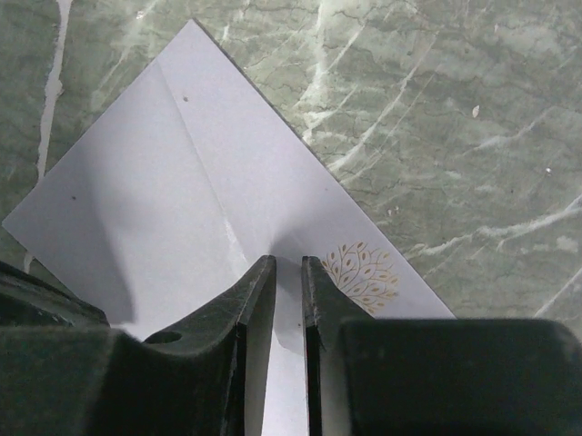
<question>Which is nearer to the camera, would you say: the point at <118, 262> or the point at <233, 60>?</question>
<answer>The point at <233, 60>.</answer>
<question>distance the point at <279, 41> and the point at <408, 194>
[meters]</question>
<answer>About 0.071 m.</answer>
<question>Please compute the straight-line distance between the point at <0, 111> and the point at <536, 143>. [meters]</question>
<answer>About 0.197 m.</answer>
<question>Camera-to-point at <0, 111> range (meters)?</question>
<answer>About 0.149 m.</answer>
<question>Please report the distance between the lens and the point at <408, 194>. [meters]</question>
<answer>About 0.145 m.</answer>
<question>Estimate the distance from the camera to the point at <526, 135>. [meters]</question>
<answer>About 0.136 m.</answer>
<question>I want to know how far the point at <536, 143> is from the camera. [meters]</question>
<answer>About 0.137 m.</answer>
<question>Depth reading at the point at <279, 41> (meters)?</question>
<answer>About 0.135 m.</answer>
